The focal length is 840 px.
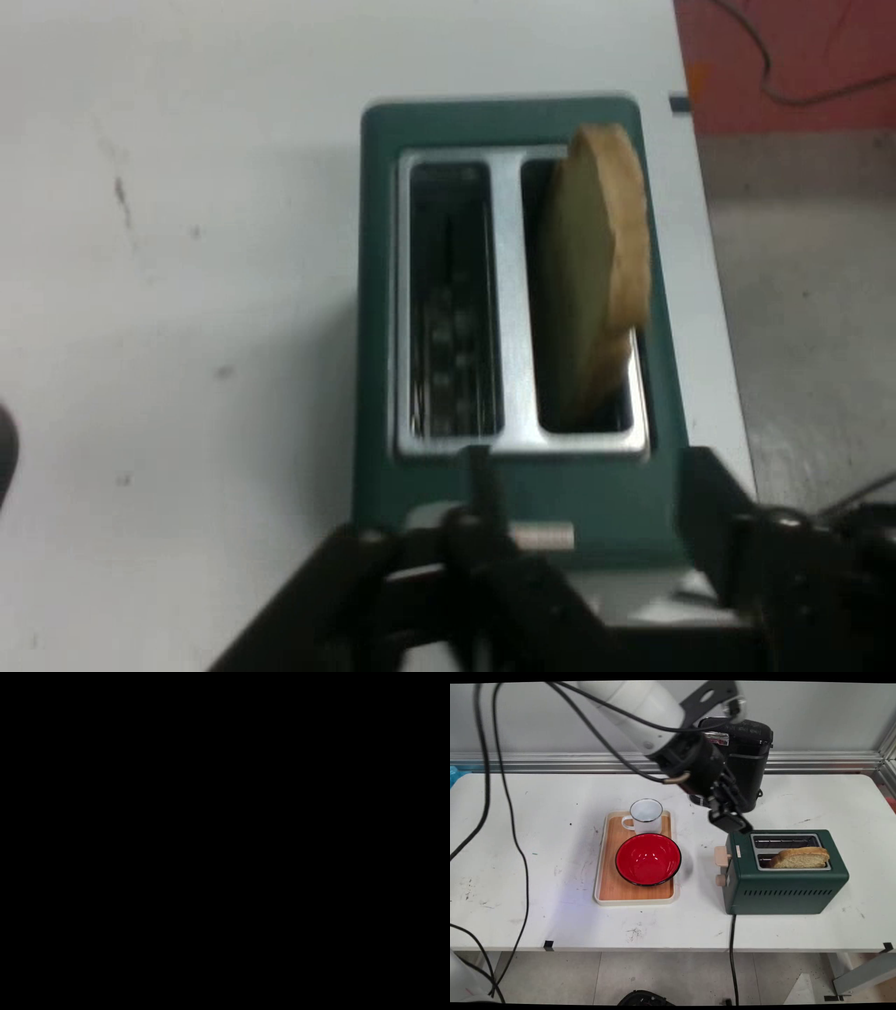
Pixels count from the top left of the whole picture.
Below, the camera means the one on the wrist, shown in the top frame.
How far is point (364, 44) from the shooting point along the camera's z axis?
632 millimetres

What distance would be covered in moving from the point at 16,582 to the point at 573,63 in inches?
19.46

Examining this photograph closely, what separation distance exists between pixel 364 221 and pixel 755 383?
886mm

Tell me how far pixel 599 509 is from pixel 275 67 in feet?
1.471

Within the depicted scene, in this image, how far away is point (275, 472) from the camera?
48.7cm

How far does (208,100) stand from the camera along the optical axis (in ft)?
1.993

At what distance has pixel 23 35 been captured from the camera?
0.635m

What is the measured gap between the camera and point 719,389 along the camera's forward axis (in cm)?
50.8

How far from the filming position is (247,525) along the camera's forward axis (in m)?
0.473

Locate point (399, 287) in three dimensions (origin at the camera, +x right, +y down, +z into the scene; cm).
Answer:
(-2.0, -1.9, 34.4)

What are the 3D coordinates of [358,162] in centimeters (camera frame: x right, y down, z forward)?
(-6.3, -12.0, 58.6)

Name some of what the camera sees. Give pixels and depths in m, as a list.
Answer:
- toaster (375, 352): 0.331 m
- bread (597, 266): 0.309 m

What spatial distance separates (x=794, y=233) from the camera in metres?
1.227

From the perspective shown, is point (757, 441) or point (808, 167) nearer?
point (757, 441)

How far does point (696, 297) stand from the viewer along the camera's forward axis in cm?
53.8

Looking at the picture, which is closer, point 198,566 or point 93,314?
point 198,566

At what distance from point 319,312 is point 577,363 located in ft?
0.800

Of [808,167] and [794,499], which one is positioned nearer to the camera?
[794,499]
